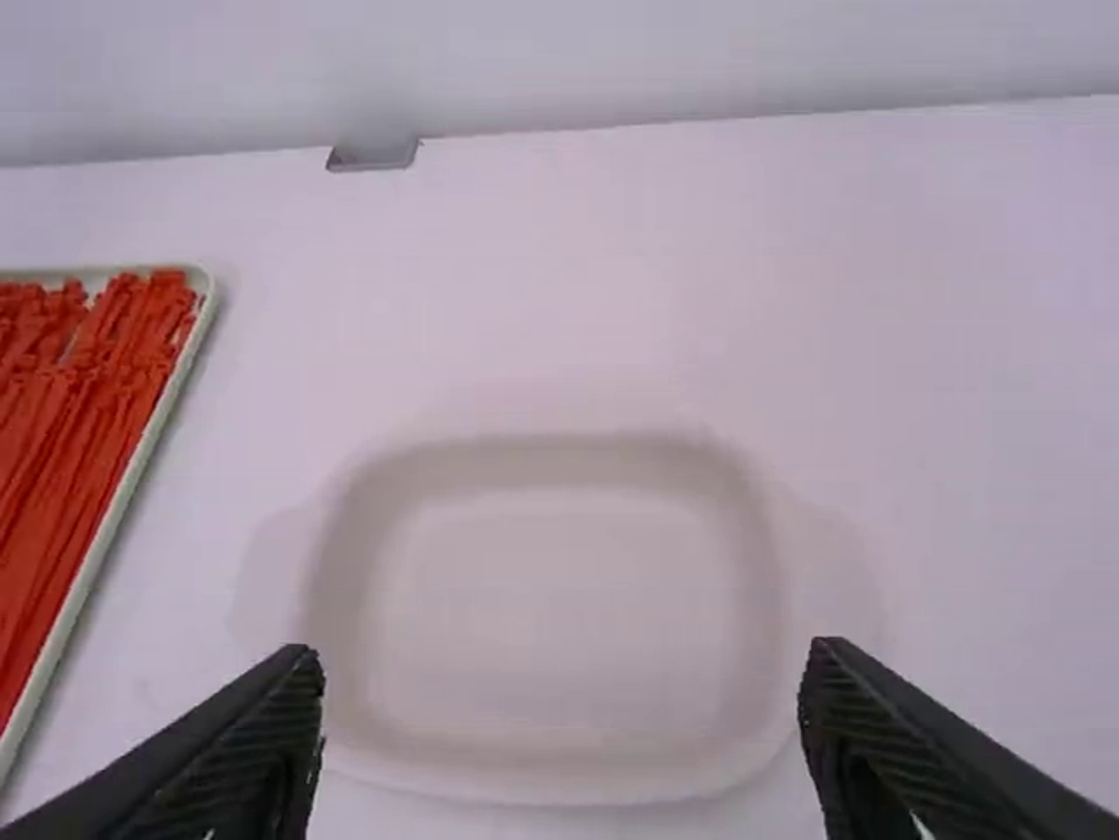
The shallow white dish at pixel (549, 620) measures seven inches across.
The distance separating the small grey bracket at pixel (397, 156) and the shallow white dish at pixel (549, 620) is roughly fourteen inches.
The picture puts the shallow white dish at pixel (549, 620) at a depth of eleven inches.
